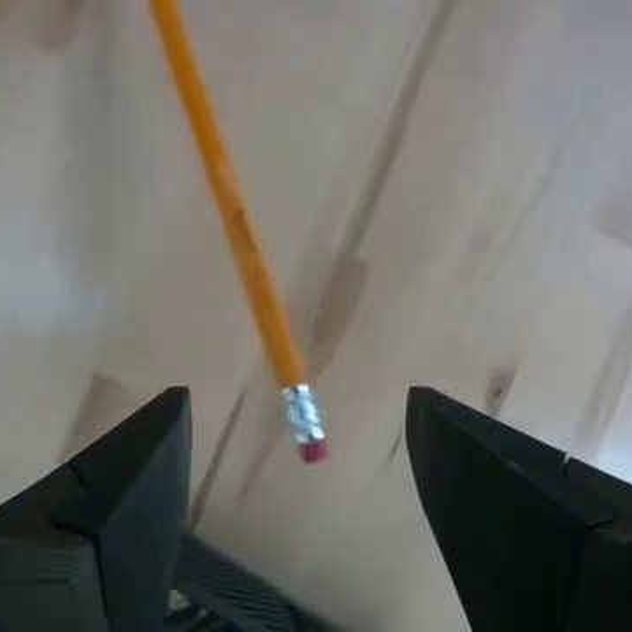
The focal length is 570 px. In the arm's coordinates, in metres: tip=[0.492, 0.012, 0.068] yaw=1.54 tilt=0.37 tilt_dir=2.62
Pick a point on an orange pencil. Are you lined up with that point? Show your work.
Orange pencil: at (271, 322)
Where the gripper would land: (252, 365)
Gap right in the image ≈ 0.006 m
Gap up in the image ≈ 0.013 m
Image right, in the arm's axes = (cos(yaw), sin(yaw)) = (cos(1.54), sin(1.54)) = (0.031, 1.000)
Image up, in the arm's axes = (-sin(yaw), cos(yaw)) = (-1.000, 0.031)
Move = gap right × image right + gap up × image up = 0.006 × (0.031, 1.000) + 0.013 × (-1.000, 0.031) = (-0.013, 0.006) m
Goal = tip + move = (0.492, 0.012) + (-0.013, 0.006) = (0.479, 0.018) m
Distance to move = √((-0.013)² + 0.006²) = 0.014 m
Lined up (within 0.02 m)? 0.014 < 0.02, so yes
